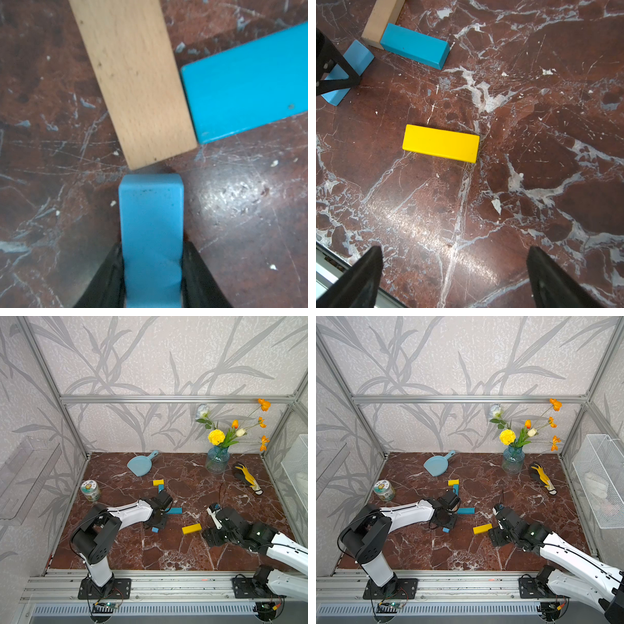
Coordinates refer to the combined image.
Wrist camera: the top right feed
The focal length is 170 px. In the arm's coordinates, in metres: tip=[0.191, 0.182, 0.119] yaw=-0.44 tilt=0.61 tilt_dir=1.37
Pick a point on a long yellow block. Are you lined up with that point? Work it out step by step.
Long yellow block: at (441, 143)
Going straight down, the gripper lands at: (471, 212)
Gap right in the image: about -0.034 m
Gap up in the image: about 0.076 m
Image right, in the arm's axes = (cos(yaw), sin(yaw)) = (cos(-0.44), sin(-0.44)) = (0.905, -0.426)
Image up, in the arm's axes = (-sin(yaw), cos(yaw)) = (0.426, 0.905)
Move = gap right * image right + gap up * image up = -0.034 * (0.905, -0.426) + 0.076 * (0.426, 0.905) = (0.002, 0.083) m
Goal = tip + move = (0.191, 0.182) + (0.002, 0.083) = (0.193, 0.265) m
Distance to move = sqrt(0.002^2 + 0.083^2) = 0.083 m
Lined up (within 0.02 m)? 0.083 >= 0.02, so no
